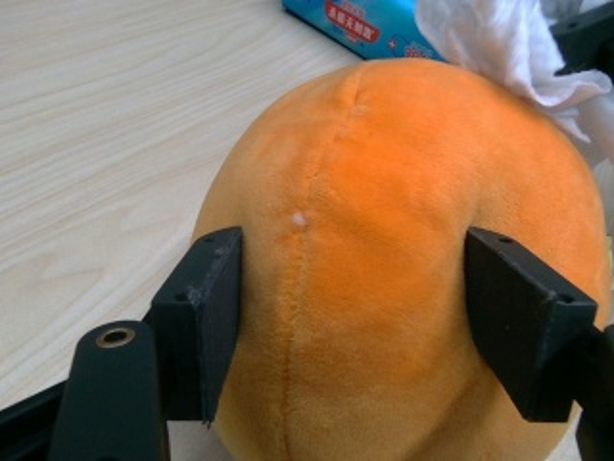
the point at (141,258) depth estimate ... 177 millimetres
the point at (501,66) camera depth ... 106 millimetres
estimated depth of the point at (244,275) ... 90 millimetres
the point at (534,433) camera depth ... 88 millimetres
the point at (511,100) to the point at (244,275) straight line ... 81 millimetres
